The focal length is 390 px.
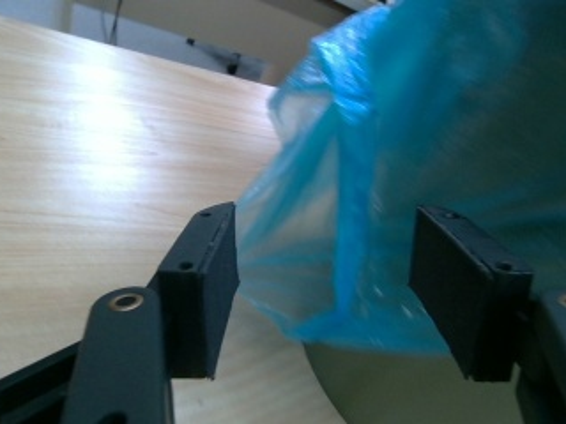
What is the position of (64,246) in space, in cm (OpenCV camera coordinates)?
(-11.2, 1.8, 19.9)

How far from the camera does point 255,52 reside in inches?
68.54

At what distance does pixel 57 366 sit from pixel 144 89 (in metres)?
0.340

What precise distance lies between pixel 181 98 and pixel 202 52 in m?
2.400

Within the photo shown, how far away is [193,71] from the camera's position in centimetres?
44.0

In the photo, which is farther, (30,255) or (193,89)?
(193,89)

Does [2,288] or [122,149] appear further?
[122,149]

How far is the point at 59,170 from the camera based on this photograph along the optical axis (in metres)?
0.237

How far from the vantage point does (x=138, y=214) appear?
23.6 cm

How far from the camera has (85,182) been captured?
0.781 ft

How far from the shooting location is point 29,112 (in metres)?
0.265

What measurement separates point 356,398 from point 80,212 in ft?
0.587

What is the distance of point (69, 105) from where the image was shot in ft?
0.960

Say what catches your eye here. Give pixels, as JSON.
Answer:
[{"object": "bag", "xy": [333, 257]}]

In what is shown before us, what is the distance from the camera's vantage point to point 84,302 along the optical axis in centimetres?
18.1

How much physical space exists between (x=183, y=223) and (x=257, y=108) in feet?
0.750

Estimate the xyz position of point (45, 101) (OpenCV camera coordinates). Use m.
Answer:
(-0.173, -0.081, 0.282)

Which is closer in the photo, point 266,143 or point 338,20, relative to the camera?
point 266,143
